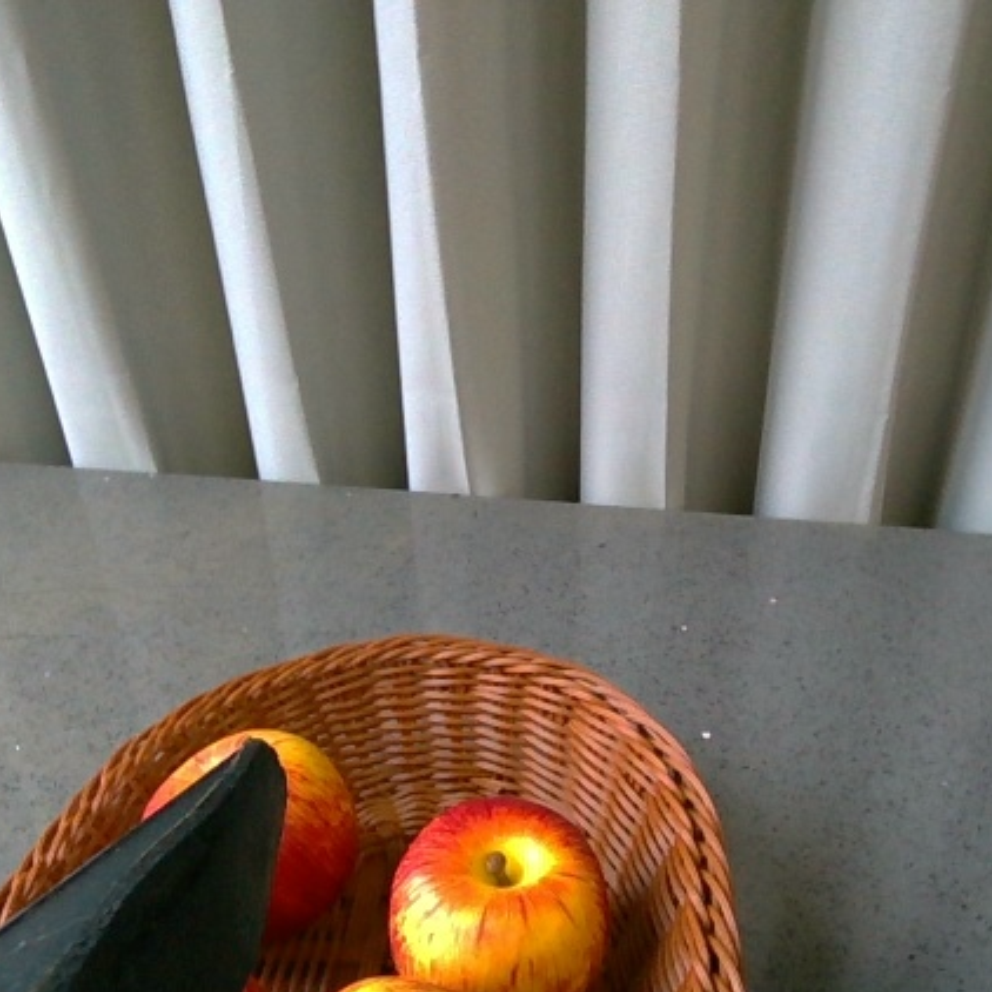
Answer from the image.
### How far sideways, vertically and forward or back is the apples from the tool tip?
left by 3.0 cm / down by 15.6 cm / forward by 11.3 cm

